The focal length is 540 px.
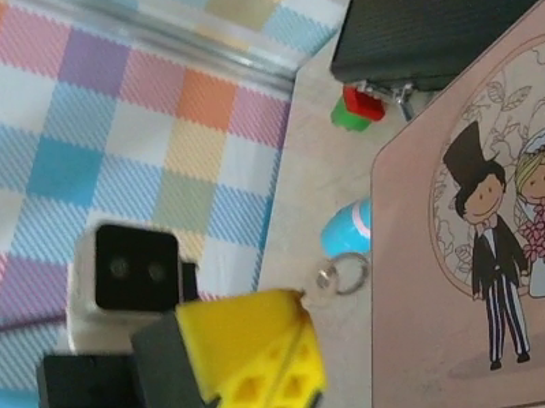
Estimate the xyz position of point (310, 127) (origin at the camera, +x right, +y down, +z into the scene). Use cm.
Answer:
(5.4, -10.4, 74.7)

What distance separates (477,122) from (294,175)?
0.503 m

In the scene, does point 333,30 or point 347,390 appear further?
point 333,30

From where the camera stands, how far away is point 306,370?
6.86 inches

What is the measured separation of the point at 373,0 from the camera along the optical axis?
47.9 cm

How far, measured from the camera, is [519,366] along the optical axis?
0.645 feet

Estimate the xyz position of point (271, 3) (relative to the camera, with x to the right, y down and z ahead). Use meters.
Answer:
(-0.001, -0.276, 0.762)

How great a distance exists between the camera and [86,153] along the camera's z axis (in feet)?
2.666

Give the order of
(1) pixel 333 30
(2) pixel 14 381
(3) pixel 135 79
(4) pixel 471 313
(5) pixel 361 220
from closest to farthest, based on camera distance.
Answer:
(4) pixel 471 313, (5) pixel 361 220, (2) pixel 14 381, (1) pixel 333 30, (3) pixel 135 79

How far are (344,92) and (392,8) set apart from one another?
142 millimetres

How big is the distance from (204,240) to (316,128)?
0.860ft

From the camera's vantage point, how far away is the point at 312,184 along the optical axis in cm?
68.7

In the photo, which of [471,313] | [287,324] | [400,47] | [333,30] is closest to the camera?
[287,324]

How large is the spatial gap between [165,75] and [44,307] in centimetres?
39.7

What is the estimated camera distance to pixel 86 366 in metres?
0.200

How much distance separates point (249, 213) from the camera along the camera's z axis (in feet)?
2.904

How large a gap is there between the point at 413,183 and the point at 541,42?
99mm

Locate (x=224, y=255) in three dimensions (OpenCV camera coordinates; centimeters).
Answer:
(-7.5, 8.3, 85.8)

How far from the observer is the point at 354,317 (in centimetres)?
49.6

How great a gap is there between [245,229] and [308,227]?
23.3 centimetres

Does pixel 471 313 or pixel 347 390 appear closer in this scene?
pixel 471 313

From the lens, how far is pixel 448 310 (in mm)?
245

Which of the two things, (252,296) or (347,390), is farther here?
(347,390)
